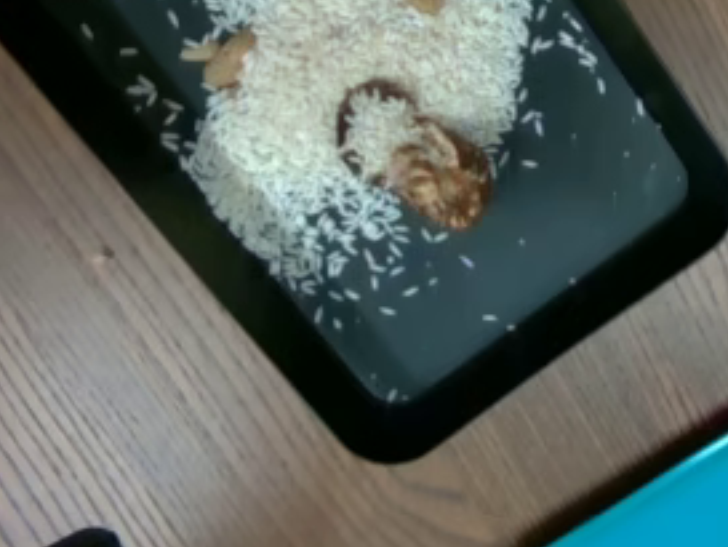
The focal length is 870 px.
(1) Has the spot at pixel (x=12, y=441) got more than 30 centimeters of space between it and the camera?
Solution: yep
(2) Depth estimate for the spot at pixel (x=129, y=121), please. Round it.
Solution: 37 centimeters
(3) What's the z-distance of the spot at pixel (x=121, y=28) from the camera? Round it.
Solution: 36 centimeters
